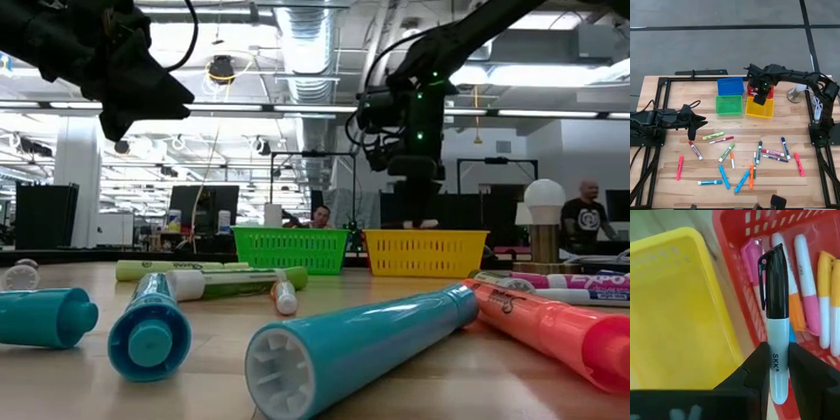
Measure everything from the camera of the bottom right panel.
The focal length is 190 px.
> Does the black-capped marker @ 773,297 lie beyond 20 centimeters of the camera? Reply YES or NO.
NO.
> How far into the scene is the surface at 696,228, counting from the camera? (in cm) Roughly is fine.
16 centimeters.
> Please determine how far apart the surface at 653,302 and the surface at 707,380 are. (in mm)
86 millimeters.
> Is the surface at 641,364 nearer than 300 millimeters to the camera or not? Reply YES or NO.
YES.
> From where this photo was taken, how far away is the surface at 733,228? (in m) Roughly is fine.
0.12 meters.
